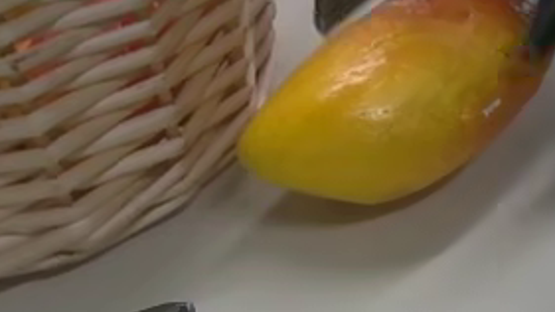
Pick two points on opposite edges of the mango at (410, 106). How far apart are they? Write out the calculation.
Physical size ≈ 5.4 cm
Opposite edges: (337, 32), (465, 161)
Size in the image = √((465 - 337)² + (161 - 32)²) = 182 px
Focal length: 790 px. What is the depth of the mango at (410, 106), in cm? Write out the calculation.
Depth = focal length · physical size / size in the image = 790 · 5.4 / 182 = 23.4 cm
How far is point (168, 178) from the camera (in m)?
0.227
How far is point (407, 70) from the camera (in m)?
0.220
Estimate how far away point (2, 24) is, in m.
0.176
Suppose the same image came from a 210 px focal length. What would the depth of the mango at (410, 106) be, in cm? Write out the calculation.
Depth = focal length · physical size / size in the image = 210 · 5.4 / 182 = 6.2 cm
